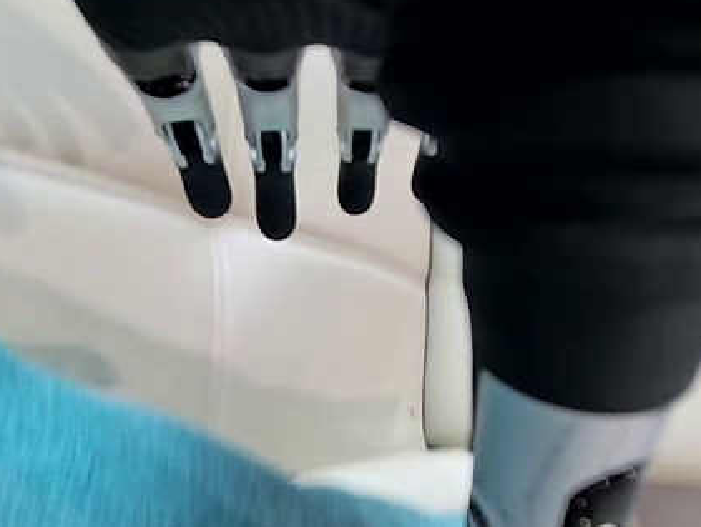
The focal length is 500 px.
When you look at this photo, can you tell me which of the two, the point at x=391, y=388 or the point at x=62, y=295, is positioned farther away from the camera that took it?
Answer:
the point at x=391, y=388
In this picture, how far from the camera is the point at x=233, y=351?
Answer:
0.327 metres
Compute the norm of the vector from the point at x=201, y=251 to the point at x=376, y=37.
Answer:
0.266 metres
